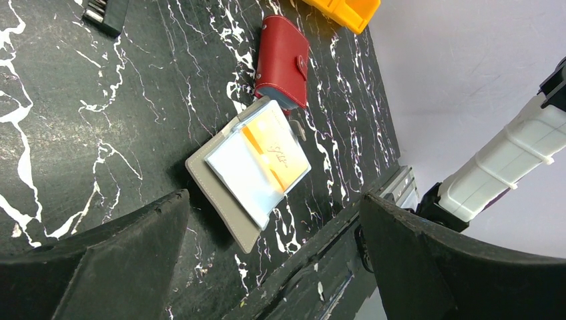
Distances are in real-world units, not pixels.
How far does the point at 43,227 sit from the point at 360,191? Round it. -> 18 inches
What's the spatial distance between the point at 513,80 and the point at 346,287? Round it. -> 22 inches
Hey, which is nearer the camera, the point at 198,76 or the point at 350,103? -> the point at 198,76
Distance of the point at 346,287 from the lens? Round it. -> 17 inches
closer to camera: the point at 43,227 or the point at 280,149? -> the point at 43,227
